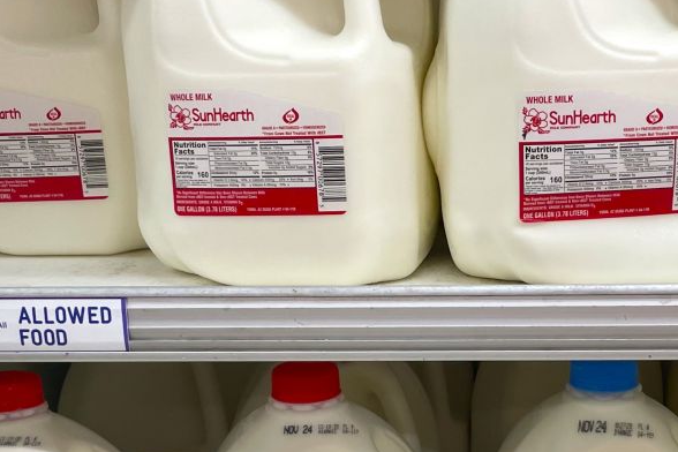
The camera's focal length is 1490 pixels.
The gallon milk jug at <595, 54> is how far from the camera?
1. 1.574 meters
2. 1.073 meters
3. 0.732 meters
3
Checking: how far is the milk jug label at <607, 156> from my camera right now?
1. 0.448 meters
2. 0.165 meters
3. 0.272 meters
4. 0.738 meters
4
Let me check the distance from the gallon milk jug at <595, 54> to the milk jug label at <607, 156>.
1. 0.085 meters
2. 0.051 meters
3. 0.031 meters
2
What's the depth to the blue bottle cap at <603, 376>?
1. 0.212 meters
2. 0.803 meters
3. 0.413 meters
2
